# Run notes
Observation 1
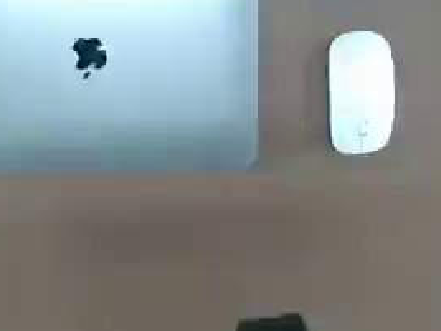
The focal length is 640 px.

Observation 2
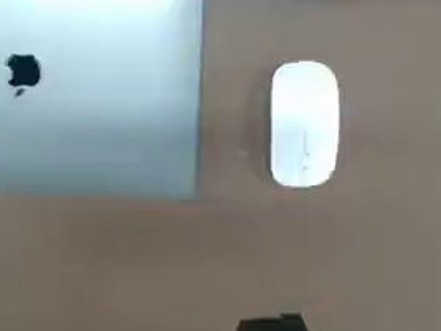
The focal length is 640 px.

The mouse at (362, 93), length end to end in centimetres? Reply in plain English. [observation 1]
In the real world, the longest dimension of the mouse at (362, 93) is about 11.2 centimeters.
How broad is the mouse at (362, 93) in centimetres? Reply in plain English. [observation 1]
The mouse at (362, 93) is roughly 6.2 centimeters across.
